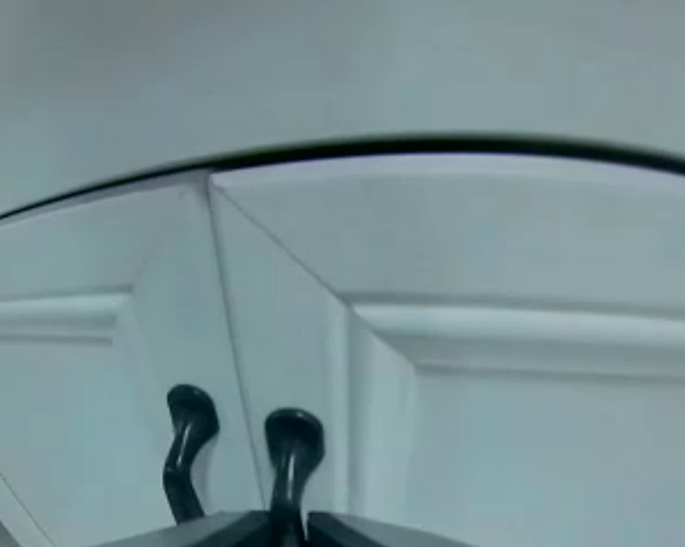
Question: How far is the spot at 305,280 from where the picture was taken? I need it in m. Roughly is fine.
Answer: 0.08 meters

Question: Locate any cabinet door and estimate the distance from the camera (m).
Answer: 608,442, 0.08 meters

Question: Find the distance between the black handle at 294,431 and the camera. I need it in m. Roughly is fine.
Answer: 0.10 meters

Question: What distance separates the spot at 324,282 from the spot at 411,474? I need it in m. Roughly is fine.
Answer: 0.07 meters

